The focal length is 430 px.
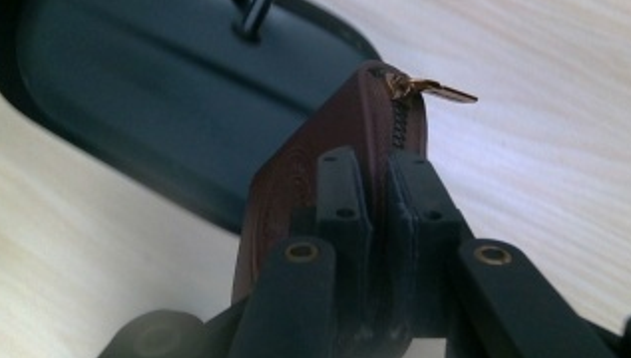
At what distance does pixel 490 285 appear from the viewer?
0.06m

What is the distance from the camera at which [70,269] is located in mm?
311

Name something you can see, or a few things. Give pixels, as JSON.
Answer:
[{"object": "brown pouch", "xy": [337, 140]}]

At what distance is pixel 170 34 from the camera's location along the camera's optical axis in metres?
0.31

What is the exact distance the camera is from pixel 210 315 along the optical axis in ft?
0.98

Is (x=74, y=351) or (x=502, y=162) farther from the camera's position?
(x=74, y=351)

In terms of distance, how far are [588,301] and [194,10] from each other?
32.7 cm

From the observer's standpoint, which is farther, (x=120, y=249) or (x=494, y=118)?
(x=120, y=249)

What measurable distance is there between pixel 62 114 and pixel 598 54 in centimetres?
37.4

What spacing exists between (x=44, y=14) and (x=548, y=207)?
0.38 metres

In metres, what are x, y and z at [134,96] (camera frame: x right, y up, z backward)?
(-0.129, 0.059, -0.310)

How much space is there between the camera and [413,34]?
288 mm

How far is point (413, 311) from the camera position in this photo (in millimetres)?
82

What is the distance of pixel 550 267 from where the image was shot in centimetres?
27.3

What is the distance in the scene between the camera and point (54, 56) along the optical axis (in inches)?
12.59

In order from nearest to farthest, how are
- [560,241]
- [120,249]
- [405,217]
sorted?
[405,217] < [560,241] < [120,249]

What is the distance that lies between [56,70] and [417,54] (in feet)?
0.85

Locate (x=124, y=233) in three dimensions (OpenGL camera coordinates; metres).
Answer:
(-0.133, -0.038, -0.308)
